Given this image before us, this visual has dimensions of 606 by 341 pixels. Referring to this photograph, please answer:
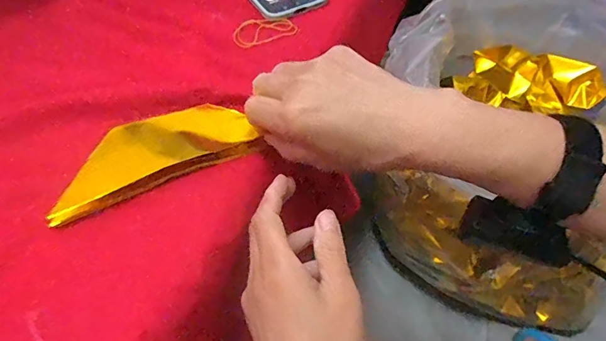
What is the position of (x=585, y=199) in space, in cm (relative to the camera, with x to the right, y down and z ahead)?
(16.3, 1.7, 24.9)

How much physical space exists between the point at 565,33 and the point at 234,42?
594 mm

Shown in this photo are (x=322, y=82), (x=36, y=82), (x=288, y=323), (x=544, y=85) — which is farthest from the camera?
(x=544, y=85)

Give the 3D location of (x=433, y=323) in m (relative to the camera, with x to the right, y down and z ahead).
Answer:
(0.242, 0.284, 0.798)

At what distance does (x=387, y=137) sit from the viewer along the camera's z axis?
0.865 feet

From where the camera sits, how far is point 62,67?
354 millimetres

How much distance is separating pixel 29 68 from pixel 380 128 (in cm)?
28.6

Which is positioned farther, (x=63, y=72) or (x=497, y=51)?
(x=497, y=51)

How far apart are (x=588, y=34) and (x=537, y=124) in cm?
56.7

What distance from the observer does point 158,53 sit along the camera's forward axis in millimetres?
379

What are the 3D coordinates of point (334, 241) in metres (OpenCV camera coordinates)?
(0.019, 0.044, 0.267)

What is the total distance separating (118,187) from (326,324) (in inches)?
6.29

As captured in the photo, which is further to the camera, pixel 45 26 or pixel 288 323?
pixel 45 26

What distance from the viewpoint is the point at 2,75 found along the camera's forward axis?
33.7cm

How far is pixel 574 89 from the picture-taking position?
67.5 cm

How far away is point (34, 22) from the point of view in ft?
1.21

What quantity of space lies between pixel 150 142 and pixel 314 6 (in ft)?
0.77

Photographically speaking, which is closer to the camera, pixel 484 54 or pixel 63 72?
pixel 63 72

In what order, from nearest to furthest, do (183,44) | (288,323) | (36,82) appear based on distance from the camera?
(288,323) < (36,82) < (183,44)

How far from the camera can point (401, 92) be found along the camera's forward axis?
10.60 inches

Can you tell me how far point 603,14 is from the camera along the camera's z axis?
0.67 meters

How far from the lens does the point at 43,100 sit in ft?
1.09

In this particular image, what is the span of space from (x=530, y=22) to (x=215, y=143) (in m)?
0.64
